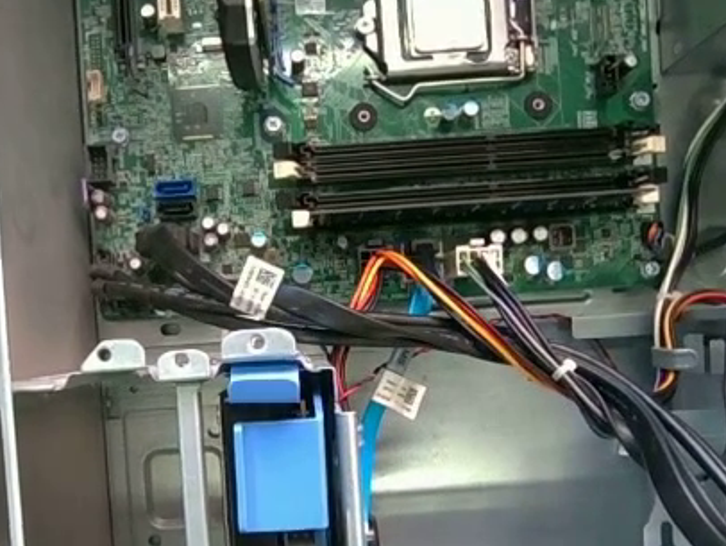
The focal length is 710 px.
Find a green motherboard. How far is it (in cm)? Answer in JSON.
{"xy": [172, 119], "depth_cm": 30.6}
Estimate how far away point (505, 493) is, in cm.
32.7
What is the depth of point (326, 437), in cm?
17.8
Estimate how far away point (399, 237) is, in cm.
30.1
